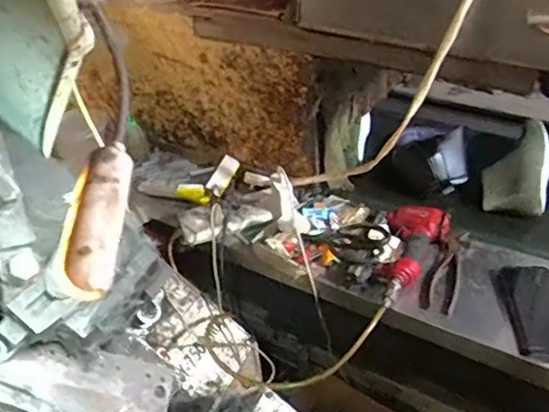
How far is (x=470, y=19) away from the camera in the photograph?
0.82 metres

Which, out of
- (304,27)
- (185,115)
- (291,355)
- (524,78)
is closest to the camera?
(524,78)

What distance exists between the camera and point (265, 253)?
1.04 m

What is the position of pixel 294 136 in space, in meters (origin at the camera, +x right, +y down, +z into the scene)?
(0.040, -0.141, 1.127)

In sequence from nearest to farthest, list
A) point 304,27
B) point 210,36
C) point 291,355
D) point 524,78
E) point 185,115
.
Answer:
point 524,78
point 304,27
point 210,36
point 185,115
point 291,355

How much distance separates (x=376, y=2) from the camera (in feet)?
2.92

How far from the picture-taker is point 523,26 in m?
0.80

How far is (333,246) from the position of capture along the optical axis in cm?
105.8

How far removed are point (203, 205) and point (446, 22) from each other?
1.973 feet

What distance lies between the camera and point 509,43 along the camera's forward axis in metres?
0.82

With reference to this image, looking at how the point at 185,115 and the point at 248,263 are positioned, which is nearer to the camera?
the point at 248,263

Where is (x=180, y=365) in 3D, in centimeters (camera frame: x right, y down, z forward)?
(-17.5, 29.8, 104.1)

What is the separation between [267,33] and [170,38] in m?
0.22

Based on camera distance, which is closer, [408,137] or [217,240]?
[217,240]

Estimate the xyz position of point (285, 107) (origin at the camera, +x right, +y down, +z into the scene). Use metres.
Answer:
(0.022, -0.194, 1.099)

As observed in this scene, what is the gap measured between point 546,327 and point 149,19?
90.5 centimetres

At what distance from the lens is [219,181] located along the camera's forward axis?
1.20m

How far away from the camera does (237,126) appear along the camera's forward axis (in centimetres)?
119.5

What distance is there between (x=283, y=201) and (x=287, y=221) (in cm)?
4.1

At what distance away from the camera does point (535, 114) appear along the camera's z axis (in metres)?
1.33

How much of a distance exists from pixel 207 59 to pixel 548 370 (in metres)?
0.81

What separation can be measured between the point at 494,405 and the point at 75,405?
1076mm

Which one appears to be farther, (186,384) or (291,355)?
(291,355)
